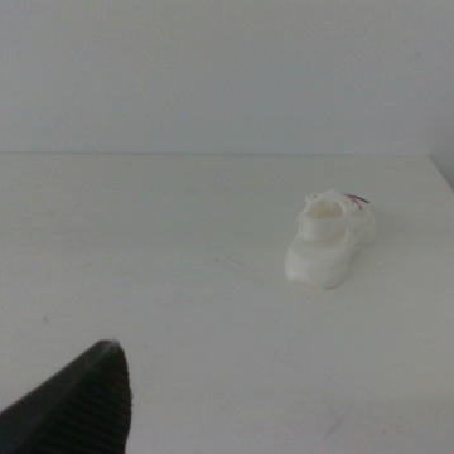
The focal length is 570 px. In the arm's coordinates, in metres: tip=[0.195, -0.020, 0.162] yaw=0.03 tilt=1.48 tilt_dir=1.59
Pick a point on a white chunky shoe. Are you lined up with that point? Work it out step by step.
White chunky shoe: at (337, 222)
Where the gripper would land if lowered straight down: below the picture
Gap right in the picture ≈ 0.044 m
Gap up in the picture ≈ 0.290 m
Picture right, in the arm's axes = (cos(yaw), sin(yaw)) = (cos(0.03), sin(0.03)) = (1.000, 0.030)
Picture up, in the arm's axes = (-sin(yaw), cos(yaw)) = (-0.030, 1.000)
Move = gap right · picture right + gap up · picture up = 0.044 · (1.000, 0.030) + 0.290 · (-0.030, 1.000) = (0.035, 0.291) m
New position = tip + move = (0.195, -0.020) + (0.035, 0.291) = (0.230, 0.271) m
Length of the move = √(0.035² + 0.291²) = 0.293 m
Lined up (within 0.02 m)? 0.293 ≥ 0.02, so no
